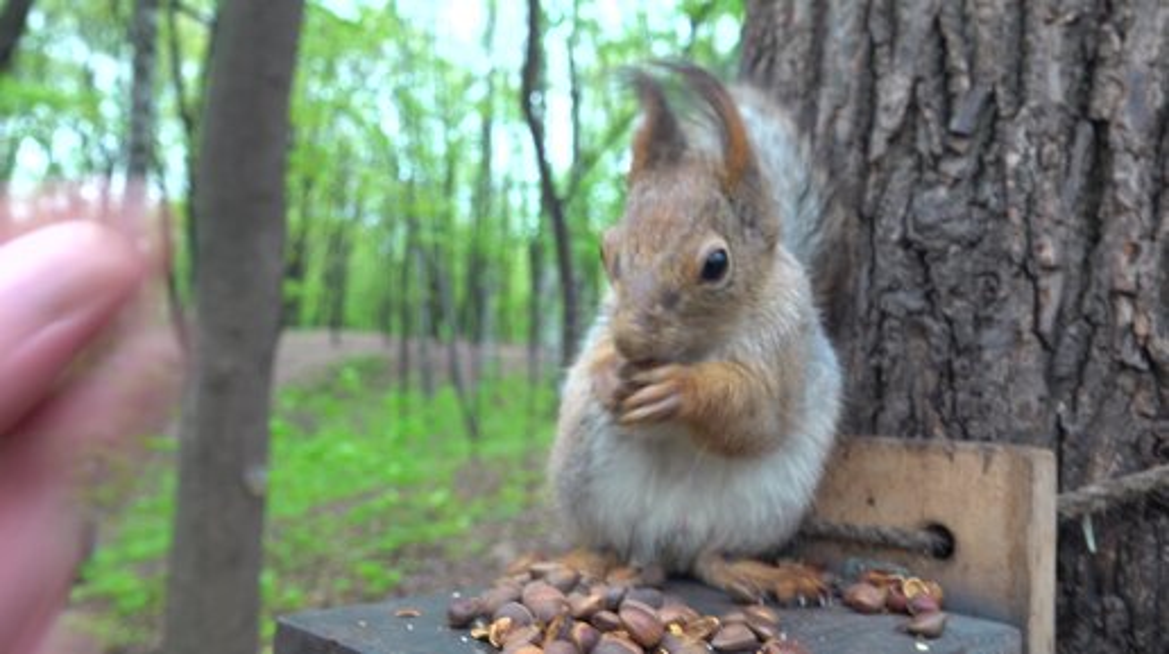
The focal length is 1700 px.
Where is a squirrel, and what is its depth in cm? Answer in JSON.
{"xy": [703, 345], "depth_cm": 73.2}
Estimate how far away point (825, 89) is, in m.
0.792
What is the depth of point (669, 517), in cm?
72.8
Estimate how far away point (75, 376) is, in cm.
41.9
